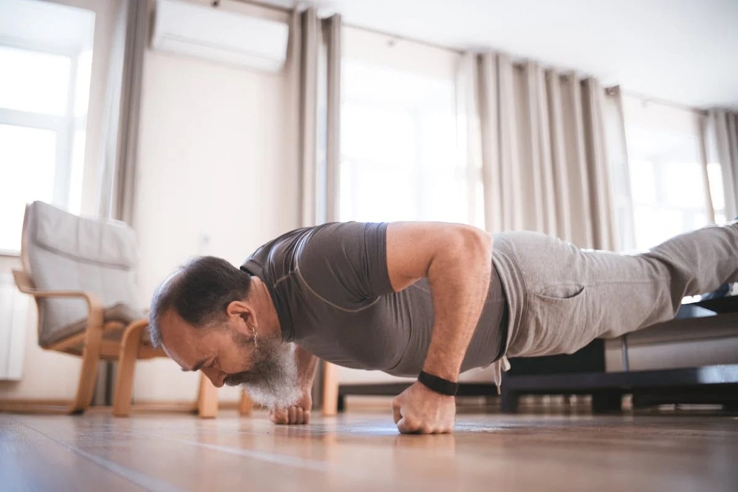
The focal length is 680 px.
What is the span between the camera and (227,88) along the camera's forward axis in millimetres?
4793

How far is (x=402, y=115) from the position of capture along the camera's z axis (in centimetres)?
577

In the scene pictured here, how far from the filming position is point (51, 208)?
3.57 meters

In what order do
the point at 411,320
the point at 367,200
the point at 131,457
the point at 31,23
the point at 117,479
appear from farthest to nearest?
1. the point at 367,200
2. the point at 31,23
3. the point at 411,320
4. the point at 131,457
5. the point at 117,479

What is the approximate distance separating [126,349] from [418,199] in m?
3.00

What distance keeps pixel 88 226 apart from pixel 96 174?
680mm

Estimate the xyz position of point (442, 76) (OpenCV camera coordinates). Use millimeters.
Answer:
(607, -1400, 5637)

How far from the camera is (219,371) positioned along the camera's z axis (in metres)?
1.39

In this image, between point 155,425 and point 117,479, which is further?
point 155,425

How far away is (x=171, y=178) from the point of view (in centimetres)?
448

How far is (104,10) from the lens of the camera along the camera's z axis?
449cm

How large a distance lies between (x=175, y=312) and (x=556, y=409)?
115 inches

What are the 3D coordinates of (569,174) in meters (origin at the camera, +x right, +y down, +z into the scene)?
(1.76, -0.63, 6.00)

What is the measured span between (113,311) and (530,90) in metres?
4.05

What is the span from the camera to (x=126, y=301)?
3.68m

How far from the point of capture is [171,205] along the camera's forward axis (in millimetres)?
4441

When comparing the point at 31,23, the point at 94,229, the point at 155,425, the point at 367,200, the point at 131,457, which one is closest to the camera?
the point at 131,457

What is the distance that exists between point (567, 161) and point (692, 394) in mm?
3165

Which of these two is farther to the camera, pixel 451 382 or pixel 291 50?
pixel 291 50

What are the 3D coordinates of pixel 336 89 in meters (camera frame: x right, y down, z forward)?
(-0.23, -1.12, 4.88)

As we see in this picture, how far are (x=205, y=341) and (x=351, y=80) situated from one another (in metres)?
4.43

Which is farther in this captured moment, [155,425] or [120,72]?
[120,72]

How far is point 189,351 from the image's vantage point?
4.36 feet
